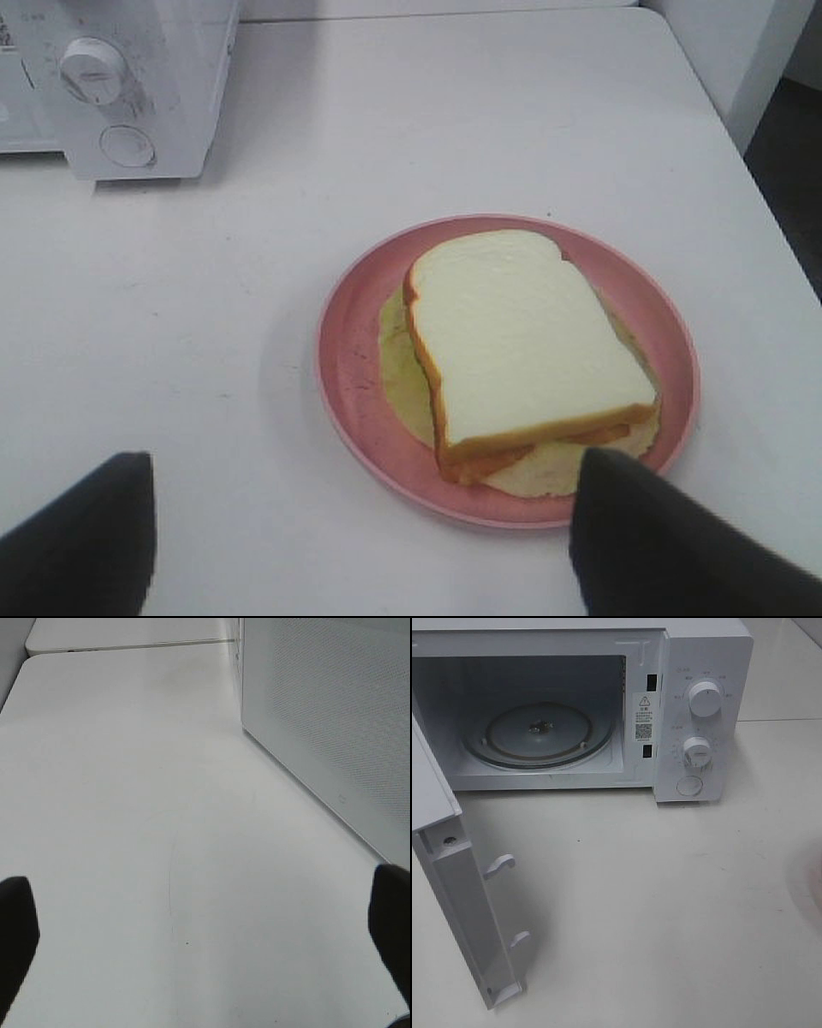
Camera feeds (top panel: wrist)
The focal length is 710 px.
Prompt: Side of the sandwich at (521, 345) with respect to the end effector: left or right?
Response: right

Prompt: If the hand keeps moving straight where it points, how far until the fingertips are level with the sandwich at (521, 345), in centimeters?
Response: 24

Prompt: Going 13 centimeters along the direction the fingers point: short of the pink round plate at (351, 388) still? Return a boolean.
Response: True

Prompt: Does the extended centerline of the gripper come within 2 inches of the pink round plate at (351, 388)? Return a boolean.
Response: False

